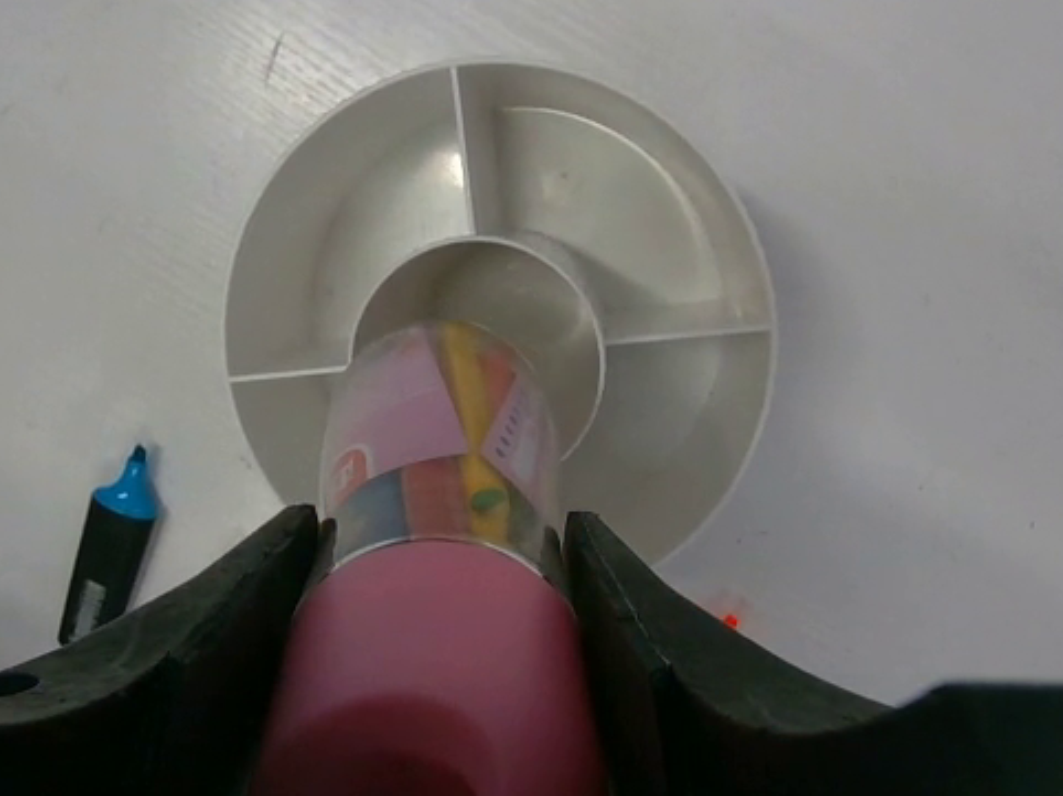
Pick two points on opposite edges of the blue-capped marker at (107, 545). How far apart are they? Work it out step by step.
Actual size ≈ 2.6 cm
Edges: (83, 540), (145, 555)
Size in pixels = √((145 − 83)² + (555 − 540)²) = 64 px
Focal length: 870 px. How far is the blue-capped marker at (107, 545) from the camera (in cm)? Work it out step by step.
Distance = focal length × actual size ÷ size in pixels = 870 × 2.6 ÷ 64 = 35.3 cm
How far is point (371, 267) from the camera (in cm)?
30.9
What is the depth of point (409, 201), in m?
0.30
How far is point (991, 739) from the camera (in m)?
0.03
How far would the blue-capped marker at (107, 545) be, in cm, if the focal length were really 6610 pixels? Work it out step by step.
Distance = focal length × actual size ÷ size in pixels = 6610 × 2.6 ÷ 64 = 268.5 cm
